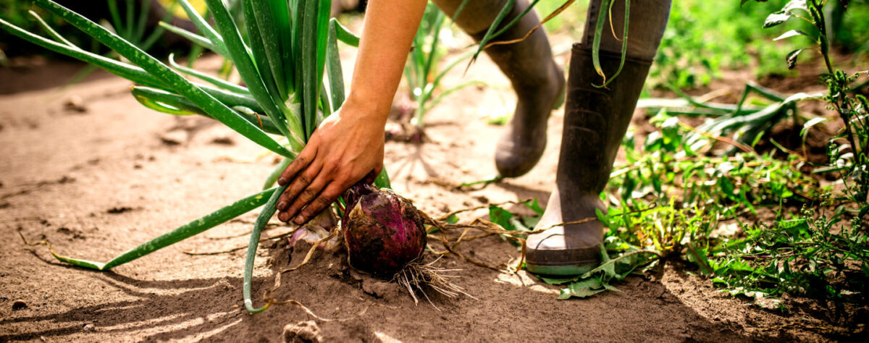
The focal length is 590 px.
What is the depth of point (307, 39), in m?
0.746
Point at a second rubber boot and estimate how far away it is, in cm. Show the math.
Location: (585, 163)
Edge pixels: (555, 274), (613, 53)
Size in pixels = sqrt((613 - 555)^2 + (274 - 53)^2) = 228 px
Real size ≈ 33.0 cm
Distance = focal length * real size / size in pixels = 590 * 33.0 / 228 = 85.4 cm
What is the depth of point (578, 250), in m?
0.813
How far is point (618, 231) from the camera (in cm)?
88.9
